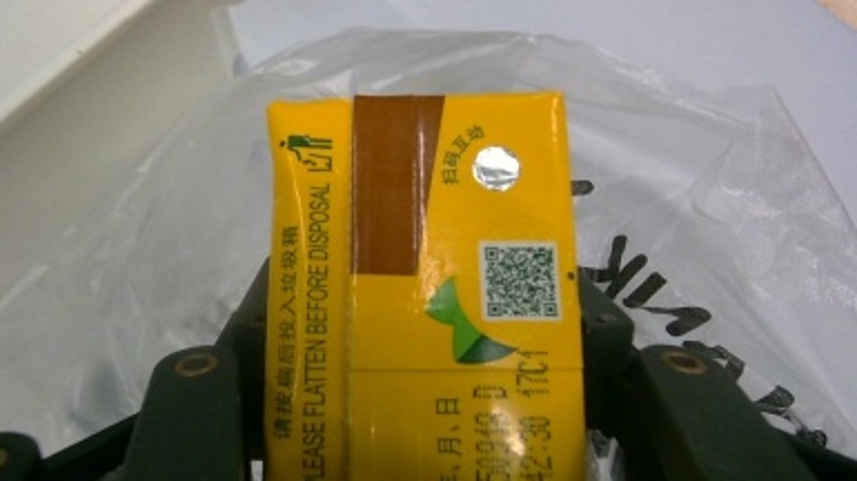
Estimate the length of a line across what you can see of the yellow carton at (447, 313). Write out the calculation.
Physical span ~ 4.6 cm
Edges: (270, 316), (579, 312)
Apparent span = sqrt((579 - 270)**2 + (316 - 312)**2) = 309 px
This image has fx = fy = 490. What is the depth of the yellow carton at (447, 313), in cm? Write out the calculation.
Distance = focal length * physical span / apparent span = 490 * 4.6 / 309 = 7.3 cm
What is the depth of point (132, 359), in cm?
18.1
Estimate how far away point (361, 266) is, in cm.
7.2
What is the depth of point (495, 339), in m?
0.070
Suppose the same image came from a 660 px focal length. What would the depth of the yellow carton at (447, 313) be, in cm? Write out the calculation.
Distance = focal length * physical span / apparent span = 660 * 4.6 / 309 = 9.8 cm
